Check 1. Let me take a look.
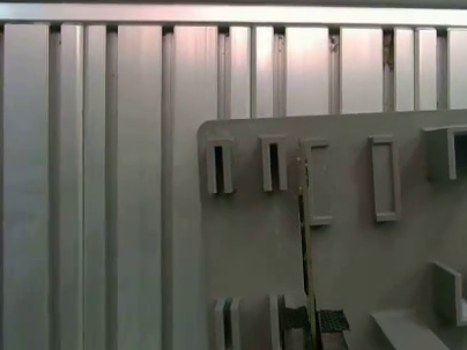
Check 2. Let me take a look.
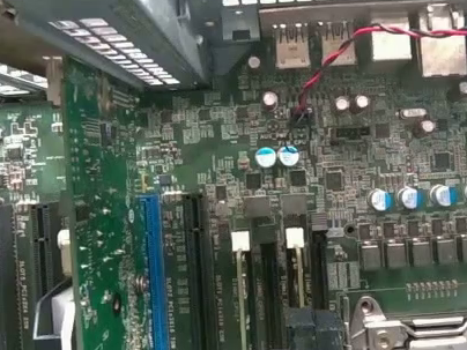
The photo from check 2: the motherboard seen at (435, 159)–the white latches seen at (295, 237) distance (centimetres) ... 6.9
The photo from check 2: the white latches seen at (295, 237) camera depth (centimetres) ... 17.0
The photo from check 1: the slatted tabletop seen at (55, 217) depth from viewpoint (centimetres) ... 33.9
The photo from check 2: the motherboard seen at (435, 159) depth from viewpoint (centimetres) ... 18.4
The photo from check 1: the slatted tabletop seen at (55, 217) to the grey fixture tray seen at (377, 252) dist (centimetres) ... 22.9
